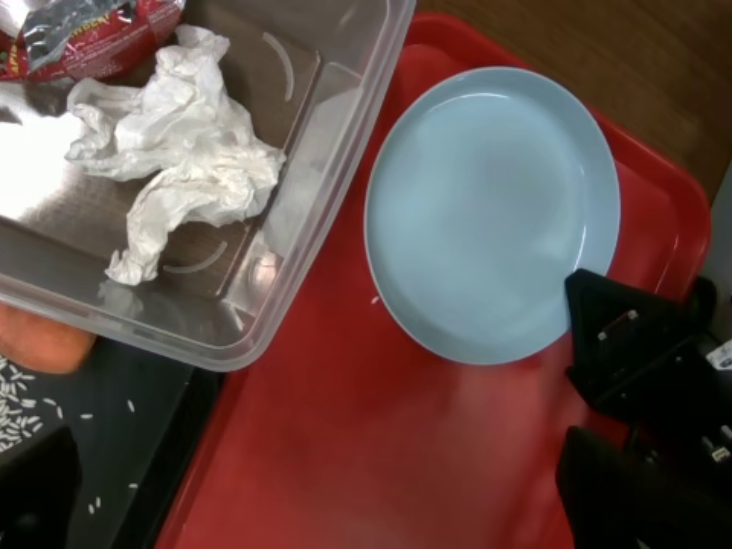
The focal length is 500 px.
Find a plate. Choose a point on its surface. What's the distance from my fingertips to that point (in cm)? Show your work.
Where the fingertips would meet: pixel (317, 450), depth ≈ 9.5 cm
Plate: pixel (493, 195), depth ≈ 32.7 cm
Forward = object depth − fingertip depth = 32.7 − 9.5 = 23.2 cm
Right of the fingertips ≈ 11.4 cm
Down from the fingertips ≈ -8.7 cm
Total distance = √(forward² + right² + down²) = √(23.2² + 11.4² + (-8.7)²) = 27.3 cm
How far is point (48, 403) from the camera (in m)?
0.27
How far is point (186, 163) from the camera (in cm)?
24.1
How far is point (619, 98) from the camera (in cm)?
35.0
